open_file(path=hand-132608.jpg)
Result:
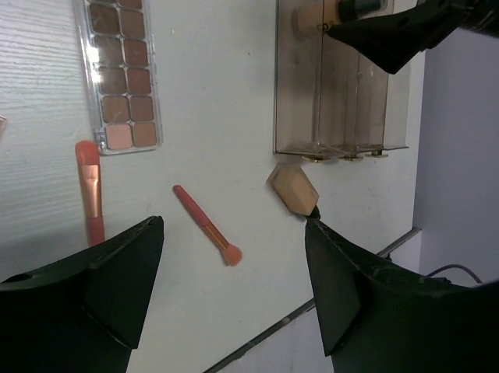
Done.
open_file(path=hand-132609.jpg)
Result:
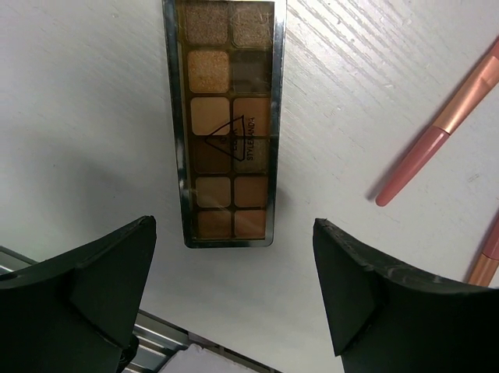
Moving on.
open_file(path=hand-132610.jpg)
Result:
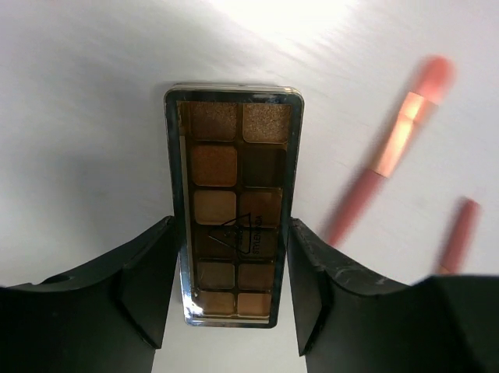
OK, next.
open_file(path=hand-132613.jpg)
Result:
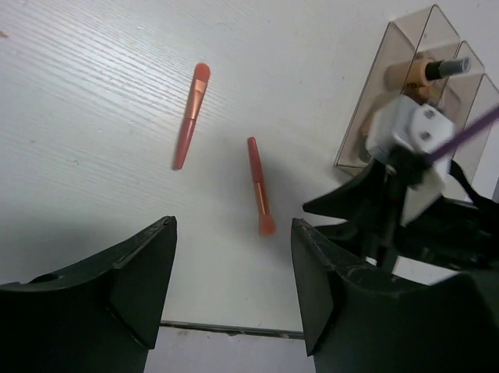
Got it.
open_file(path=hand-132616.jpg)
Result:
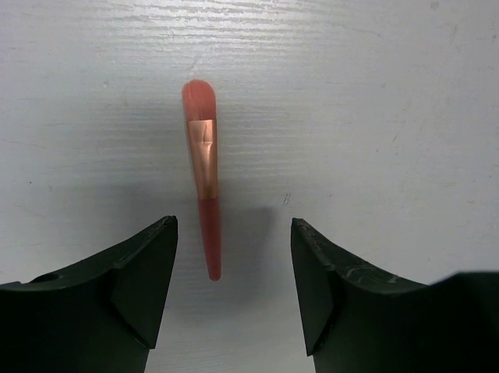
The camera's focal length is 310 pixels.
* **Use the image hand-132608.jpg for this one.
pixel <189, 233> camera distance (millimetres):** 300
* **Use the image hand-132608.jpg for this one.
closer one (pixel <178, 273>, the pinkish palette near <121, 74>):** pinkish palette near <121, 74>
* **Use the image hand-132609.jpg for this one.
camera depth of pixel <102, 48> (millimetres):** 139
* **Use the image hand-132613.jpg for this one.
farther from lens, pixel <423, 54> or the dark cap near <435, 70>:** pixel <423, 54>
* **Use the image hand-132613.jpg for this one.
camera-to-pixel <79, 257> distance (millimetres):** 273
